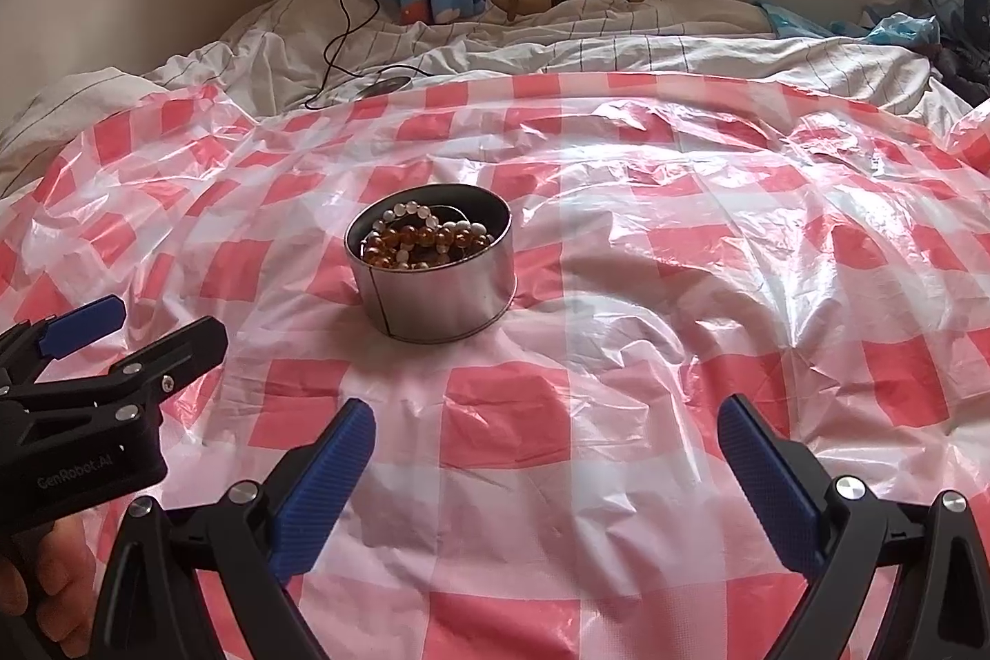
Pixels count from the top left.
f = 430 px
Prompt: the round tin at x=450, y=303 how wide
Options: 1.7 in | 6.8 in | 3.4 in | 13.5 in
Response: 3.4 in

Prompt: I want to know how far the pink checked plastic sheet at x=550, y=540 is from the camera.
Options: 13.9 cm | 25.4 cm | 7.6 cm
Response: 13.9 cm

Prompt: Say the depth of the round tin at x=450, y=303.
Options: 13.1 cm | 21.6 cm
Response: 21.6 cm

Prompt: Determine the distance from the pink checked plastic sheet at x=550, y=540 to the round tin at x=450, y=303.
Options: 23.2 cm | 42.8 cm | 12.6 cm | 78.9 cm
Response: 12.6 cm

